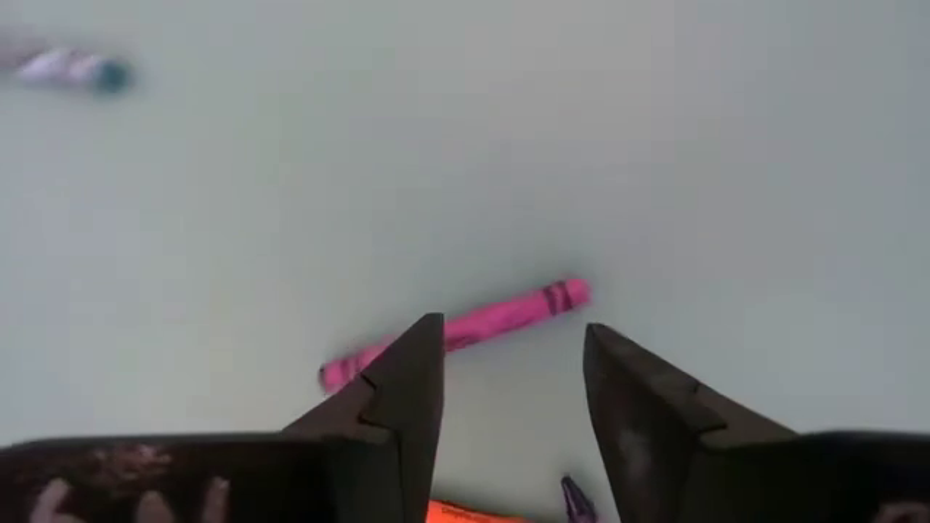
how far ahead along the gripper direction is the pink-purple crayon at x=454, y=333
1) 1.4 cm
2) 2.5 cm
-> 1) 1.4 cm
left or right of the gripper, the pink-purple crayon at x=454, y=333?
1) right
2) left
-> 2) left
